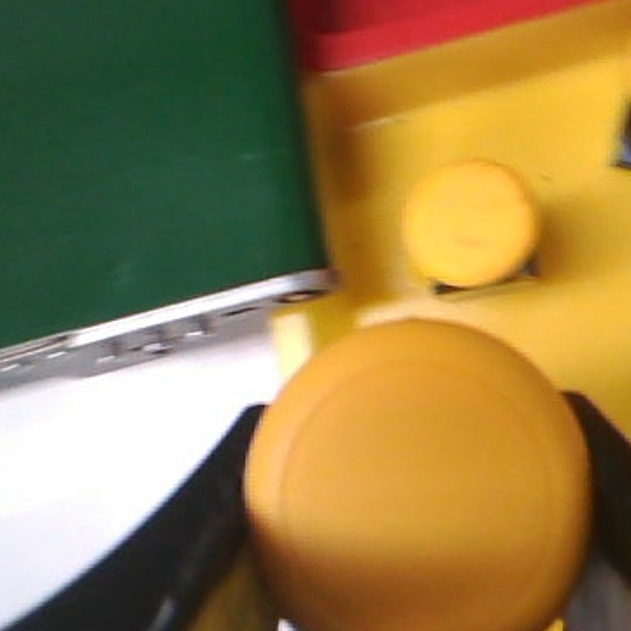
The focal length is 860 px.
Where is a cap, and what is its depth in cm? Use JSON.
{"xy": [418, 482], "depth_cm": 8.8}
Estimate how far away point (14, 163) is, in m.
0.278
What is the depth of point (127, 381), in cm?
33.3
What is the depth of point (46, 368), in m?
0.292
